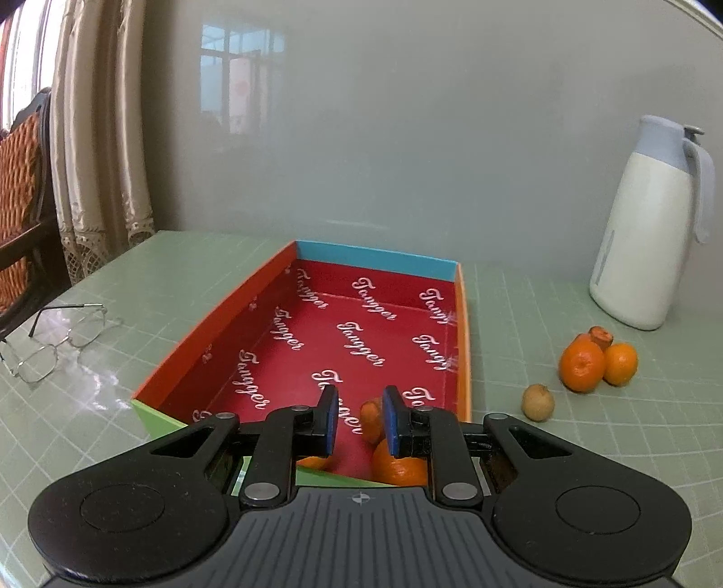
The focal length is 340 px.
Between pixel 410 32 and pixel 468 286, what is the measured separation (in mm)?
355

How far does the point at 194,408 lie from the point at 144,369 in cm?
8.5

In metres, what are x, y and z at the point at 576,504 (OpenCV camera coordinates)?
(0.043, 0.038, 0.049)

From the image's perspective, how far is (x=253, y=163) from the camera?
48.8 cm

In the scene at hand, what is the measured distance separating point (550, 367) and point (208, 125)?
60.2cm

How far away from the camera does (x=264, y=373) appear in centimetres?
24.6

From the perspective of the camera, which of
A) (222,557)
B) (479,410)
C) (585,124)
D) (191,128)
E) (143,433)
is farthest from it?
(191,128)

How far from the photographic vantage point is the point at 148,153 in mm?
518

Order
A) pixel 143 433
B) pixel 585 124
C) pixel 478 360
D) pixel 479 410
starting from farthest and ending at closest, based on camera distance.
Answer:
1. pixel 585 124
2. pixel 478 360
3. pixel 479 410
4. pixel 143 433

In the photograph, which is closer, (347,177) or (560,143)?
(560,143)

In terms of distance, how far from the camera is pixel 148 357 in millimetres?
250

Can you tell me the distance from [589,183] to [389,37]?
342 mm

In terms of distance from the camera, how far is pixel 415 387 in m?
0.244

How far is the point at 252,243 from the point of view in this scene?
0.474m

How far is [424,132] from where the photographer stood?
0.406m

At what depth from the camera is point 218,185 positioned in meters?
0.522

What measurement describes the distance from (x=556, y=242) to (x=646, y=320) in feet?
0.577

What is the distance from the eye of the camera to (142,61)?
416 mm

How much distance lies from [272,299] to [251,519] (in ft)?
0.847

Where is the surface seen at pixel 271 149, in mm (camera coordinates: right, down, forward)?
(-139, -253, 470)

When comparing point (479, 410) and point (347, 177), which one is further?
point (347, 177)

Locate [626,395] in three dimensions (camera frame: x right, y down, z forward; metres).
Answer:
(0.242, 0.075, 0.231)

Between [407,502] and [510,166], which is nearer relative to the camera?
[407,502]
